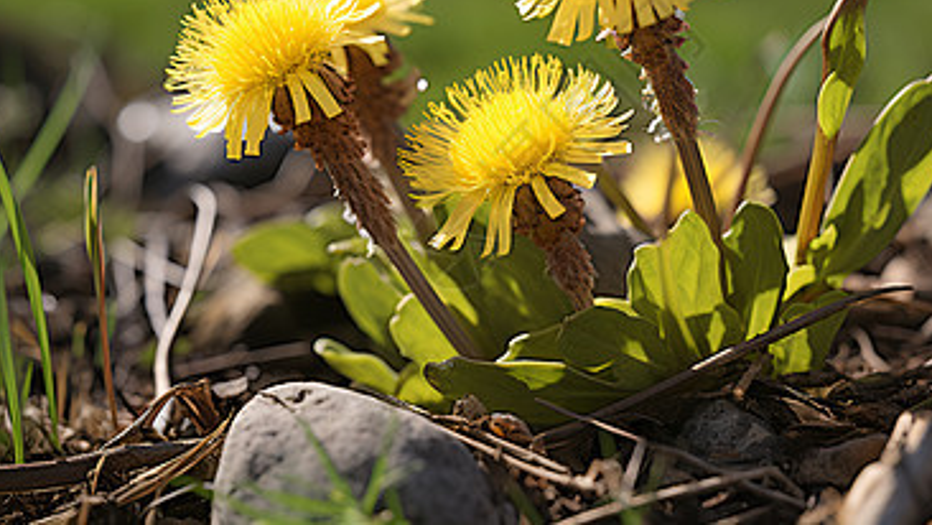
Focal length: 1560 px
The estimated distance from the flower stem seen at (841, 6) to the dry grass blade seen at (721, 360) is 57 millimeters.
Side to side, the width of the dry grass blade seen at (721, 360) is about 2 millimeters.
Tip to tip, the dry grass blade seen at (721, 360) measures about 57 millimeters.
